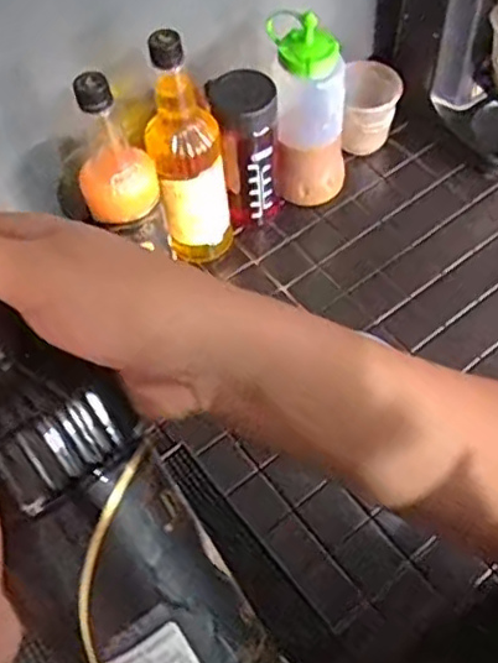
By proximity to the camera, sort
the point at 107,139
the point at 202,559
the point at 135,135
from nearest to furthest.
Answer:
the point at 202,559 < the point at 107,139 < the point at 135,135

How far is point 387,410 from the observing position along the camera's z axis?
0.293 m

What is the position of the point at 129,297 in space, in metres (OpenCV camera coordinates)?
(-0.041, -0.012, 0.254)

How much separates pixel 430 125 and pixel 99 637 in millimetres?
800

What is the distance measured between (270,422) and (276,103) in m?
0.562

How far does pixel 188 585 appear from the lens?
0.882 feet

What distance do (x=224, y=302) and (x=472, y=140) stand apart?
0.723m

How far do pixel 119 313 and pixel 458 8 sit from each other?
703 mm

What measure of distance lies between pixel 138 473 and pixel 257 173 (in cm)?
58.0

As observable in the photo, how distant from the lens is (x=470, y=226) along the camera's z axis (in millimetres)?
861

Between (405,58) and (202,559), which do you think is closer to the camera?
(202,559)

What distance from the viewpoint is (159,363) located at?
0.261 metres

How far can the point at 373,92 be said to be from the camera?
909 mm

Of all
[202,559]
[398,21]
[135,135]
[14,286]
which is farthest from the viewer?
[398,21]

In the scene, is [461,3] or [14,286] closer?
[14,286]

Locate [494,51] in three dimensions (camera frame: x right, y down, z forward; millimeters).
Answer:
(281, -321, 818)

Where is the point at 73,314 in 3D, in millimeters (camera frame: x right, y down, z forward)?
(-59, -6, 251)

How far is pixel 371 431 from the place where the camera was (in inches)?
11.63

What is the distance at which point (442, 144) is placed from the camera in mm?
916

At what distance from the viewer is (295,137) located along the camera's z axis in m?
0.812

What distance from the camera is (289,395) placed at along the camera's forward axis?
0.280m

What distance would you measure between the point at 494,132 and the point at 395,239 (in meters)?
0.187

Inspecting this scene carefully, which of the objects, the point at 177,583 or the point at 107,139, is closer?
the point at 177,583
